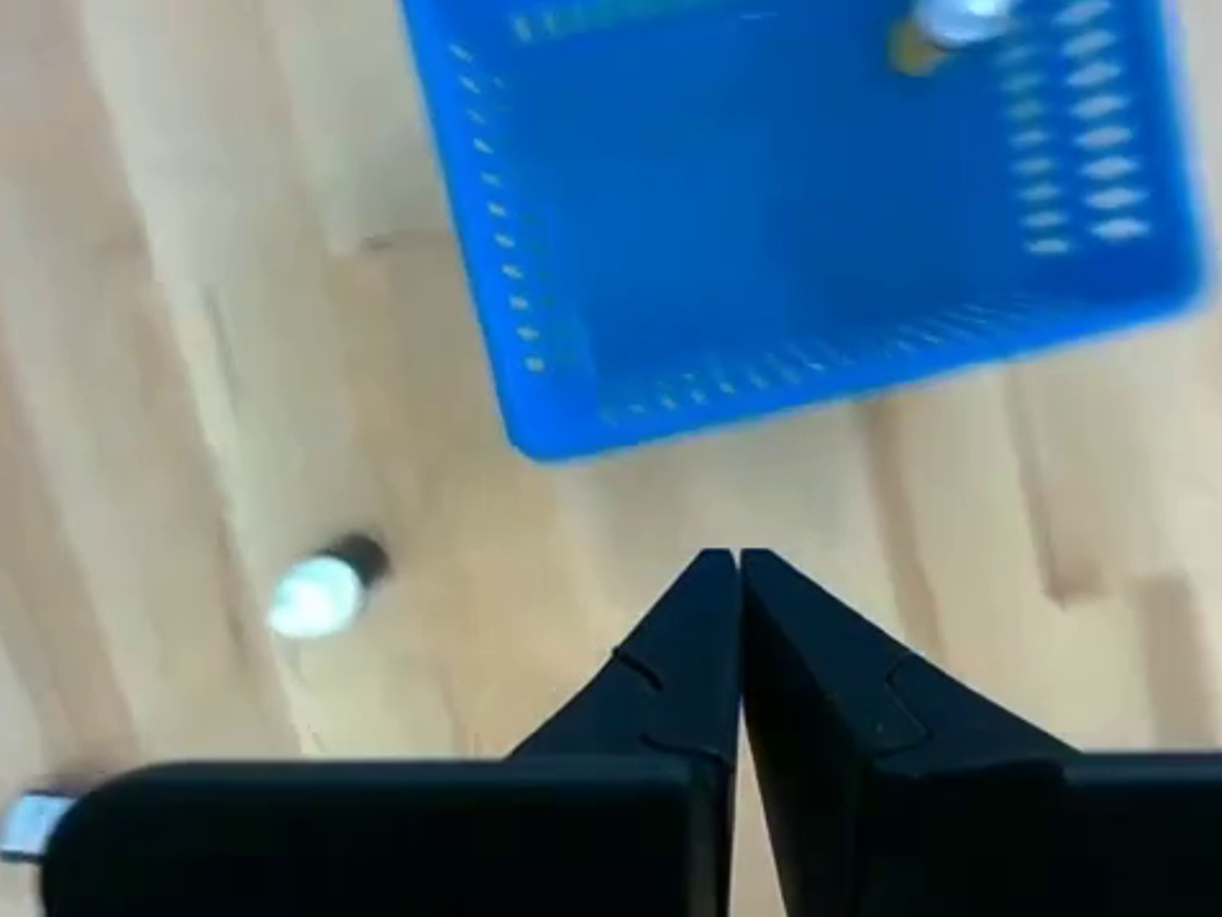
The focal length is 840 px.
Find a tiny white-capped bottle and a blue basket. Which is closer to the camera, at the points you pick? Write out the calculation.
Tiny white-capped bottle: at (318, 592), depth ≈ 19.8 cm
Blue basket: at (808, 203), depth ≈ 22.9 cm
Comparison: 19.8 < 22.9
Answer: tiny white-capped bottle
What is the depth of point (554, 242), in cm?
22.8
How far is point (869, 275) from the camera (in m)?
0.231
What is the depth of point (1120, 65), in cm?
18.1
